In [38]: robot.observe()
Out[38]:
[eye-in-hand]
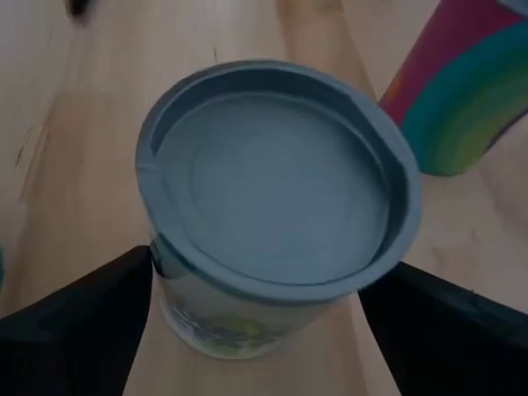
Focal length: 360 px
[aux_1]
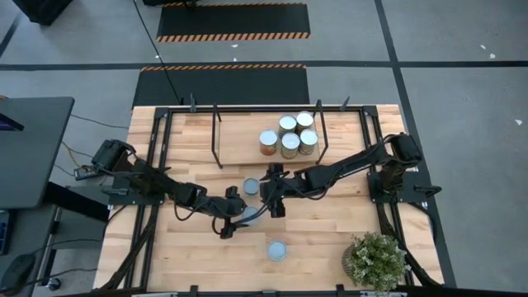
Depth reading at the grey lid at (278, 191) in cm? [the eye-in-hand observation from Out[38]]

Approx. 8.4 centimetres.

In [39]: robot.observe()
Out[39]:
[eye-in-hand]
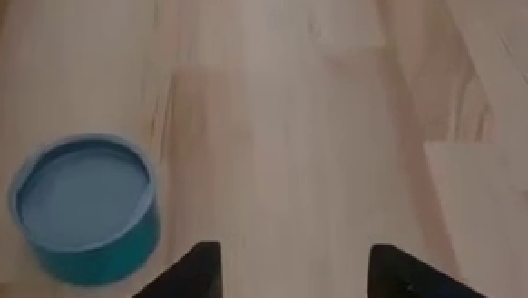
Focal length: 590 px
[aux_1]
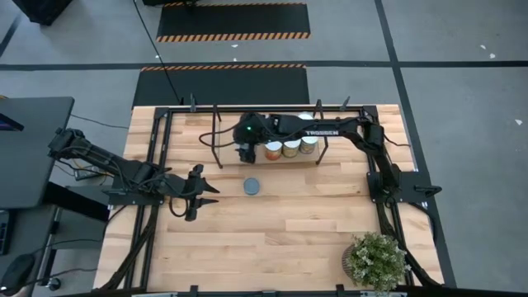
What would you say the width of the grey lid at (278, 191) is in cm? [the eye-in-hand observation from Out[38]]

Approx. 6.1 centimetres.

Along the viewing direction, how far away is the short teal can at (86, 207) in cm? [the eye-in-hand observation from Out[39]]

Approx. 25.8 centimetres.

